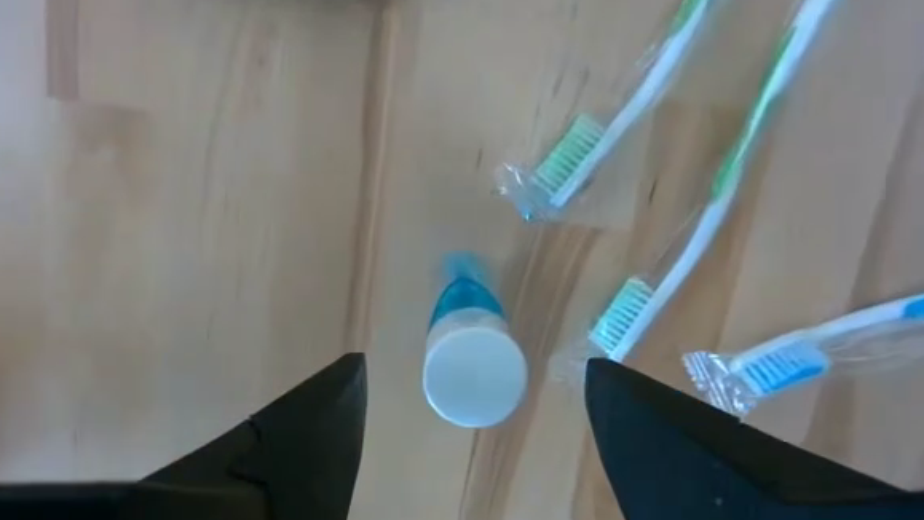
approach-axis distance from fingertips to the white cap located at (x=473, y=359) = 2.0 cm
